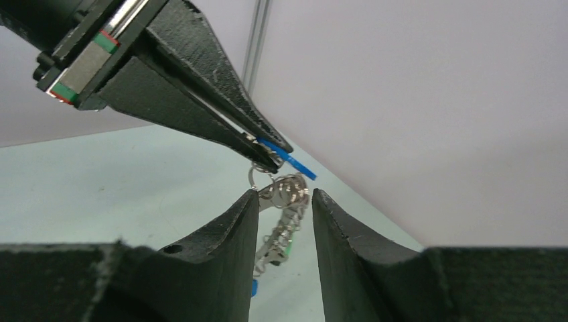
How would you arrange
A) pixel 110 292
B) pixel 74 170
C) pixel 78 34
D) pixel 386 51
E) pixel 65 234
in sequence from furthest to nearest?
pixel 386 51, pixel 74 170, pixel 65 234, pixel 78 34, pixel 110 292

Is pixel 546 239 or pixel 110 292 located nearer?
pixel 110 292

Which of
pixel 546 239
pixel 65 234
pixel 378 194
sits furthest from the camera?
pixel 378 194

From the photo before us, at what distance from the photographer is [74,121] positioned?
0.621 m

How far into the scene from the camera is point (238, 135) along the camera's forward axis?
5.13 inches

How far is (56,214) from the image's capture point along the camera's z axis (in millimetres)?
431

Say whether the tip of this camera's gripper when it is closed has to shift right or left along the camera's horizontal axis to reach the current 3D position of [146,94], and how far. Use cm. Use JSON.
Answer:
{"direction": "left", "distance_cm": 5.4}

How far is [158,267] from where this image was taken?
39mm

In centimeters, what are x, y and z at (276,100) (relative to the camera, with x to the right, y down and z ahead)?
(-2.7, -17.5, 81.6)

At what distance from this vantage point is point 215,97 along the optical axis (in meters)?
0.124

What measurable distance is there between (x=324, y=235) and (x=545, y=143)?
0.503 meters

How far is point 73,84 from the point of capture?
104mm

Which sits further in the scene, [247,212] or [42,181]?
[42,181]

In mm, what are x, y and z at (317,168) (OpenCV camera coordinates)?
(76, 16, 716)

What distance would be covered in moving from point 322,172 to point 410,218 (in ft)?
0.725

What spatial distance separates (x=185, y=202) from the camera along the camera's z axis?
517mm

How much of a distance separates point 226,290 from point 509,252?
0.055 metres

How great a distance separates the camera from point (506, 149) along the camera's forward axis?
463 millimetres

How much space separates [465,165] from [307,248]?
1.049ft

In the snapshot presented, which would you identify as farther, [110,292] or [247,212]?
[247,212]

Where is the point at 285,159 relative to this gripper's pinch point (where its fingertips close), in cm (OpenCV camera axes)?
(0.0, -1.8, -1.3)

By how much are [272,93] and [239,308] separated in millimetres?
773

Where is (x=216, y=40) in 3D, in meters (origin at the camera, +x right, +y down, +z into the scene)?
(-0.029, -0.050, 0.119)

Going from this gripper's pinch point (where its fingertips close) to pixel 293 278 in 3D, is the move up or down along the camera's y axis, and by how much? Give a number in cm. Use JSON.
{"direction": "down", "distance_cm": 16.5}

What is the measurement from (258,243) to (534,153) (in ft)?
1.505

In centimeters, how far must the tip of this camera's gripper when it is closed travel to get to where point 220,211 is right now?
40.0

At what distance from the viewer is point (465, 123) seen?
1.630 ft
